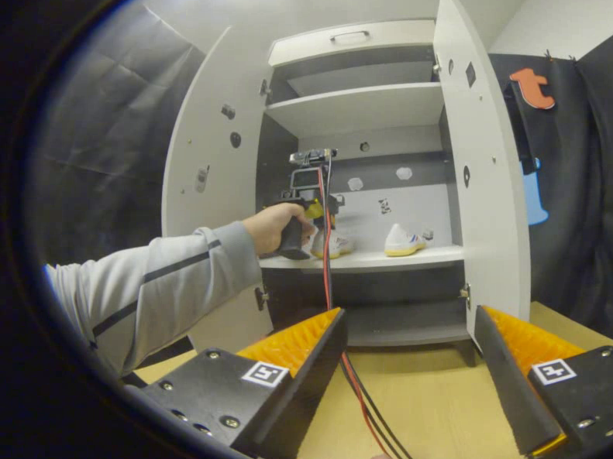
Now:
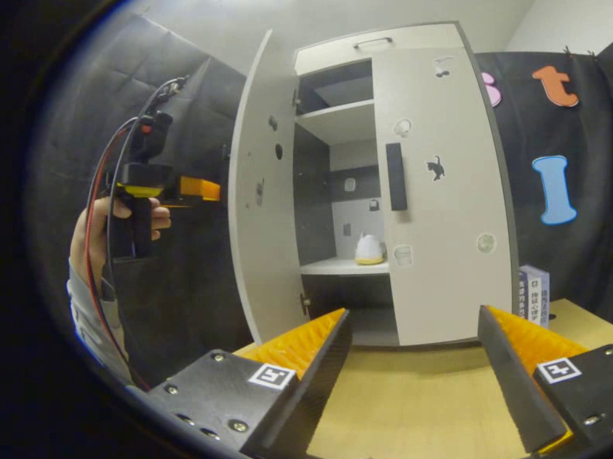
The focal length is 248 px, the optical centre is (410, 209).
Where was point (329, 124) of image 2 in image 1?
[298, 115]
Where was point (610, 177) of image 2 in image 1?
[584, 180]
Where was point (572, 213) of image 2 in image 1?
[544, 215]
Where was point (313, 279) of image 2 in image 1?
[273, 272]
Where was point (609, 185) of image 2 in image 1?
[583, 187]
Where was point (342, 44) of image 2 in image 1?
[320, 36]
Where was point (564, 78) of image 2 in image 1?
[542, 81]
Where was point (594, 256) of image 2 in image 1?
[566, 258]
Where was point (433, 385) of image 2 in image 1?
[397, 388]
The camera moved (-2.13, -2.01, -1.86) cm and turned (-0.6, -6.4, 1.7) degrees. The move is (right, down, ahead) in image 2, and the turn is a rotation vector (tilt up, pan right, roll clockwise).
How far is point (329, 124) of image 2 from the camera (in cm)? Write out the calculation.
In image 1: (298, 115)
Lens distortion: too large to triangulate
Depth by eye ≈ 66.7 cm
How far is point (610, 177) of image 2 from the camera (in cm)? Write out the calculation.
In image 1: (584, 180)
Lens distortion: too large to triangulate
Depth by eye ≈ 82.7 cm
